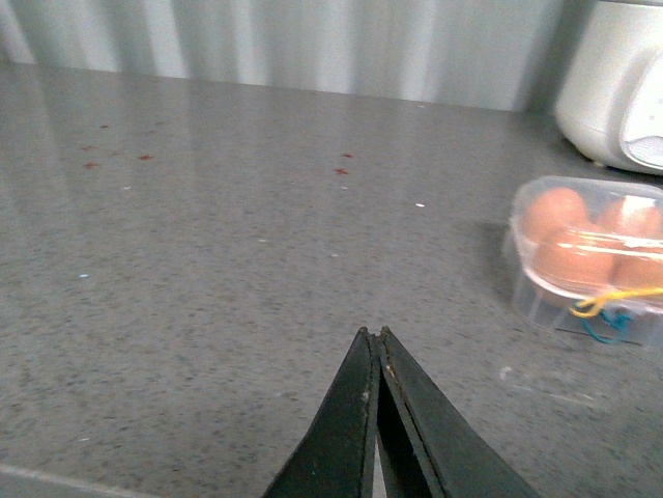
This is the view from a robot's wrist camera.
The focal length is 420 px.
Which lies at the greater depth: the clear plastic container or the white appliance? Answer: The white appliance
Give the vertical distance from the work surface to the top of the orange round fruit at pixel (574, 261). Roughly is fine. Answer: ~2 inches
